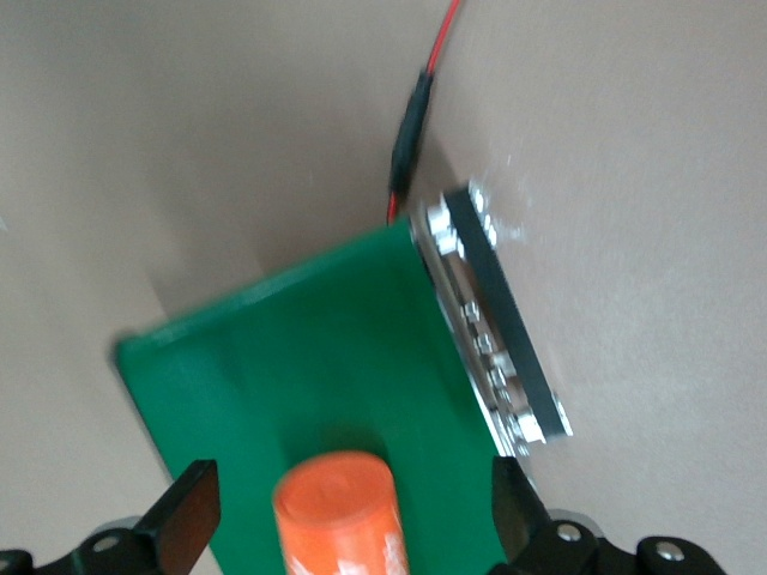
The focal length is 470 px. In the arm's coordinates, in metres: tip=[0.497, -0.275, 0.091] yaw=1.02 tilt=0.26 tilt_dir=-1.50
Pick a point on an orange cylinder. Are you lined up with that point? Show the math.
Orange cylinder: pixel (338, 510)
Going straight down, the gripper lands at: (378, 424)
Gap right in the picture ≈ -0.008 m
Gap up in the picture ≈ -0.019 m
Picture right, in the arm's axes = (cos(yaw), sin(yaw)) = (cos(1.02), sin(1.02)) = (0.523, 0.852)
Picture up, in the arm's axes = (-sin(yaw), cos(yaw)) = (-0.852, 0.523)
Move = gap right · picture right + gap up · picture up = -0.008 · (0.523, 0.852) + (-0.019) · (-0.852, 0.523) = (0.012, -0.017) m
Target = tip + move = (0.497, -0.275) + (0.012, -0.017) = (0.509, -0.292) m
Distance to move = √(0.012² + (-0.017)²) = 0.021 m
Lined up (within 0.02 m)? 0.021 ≥ 0.02, so no
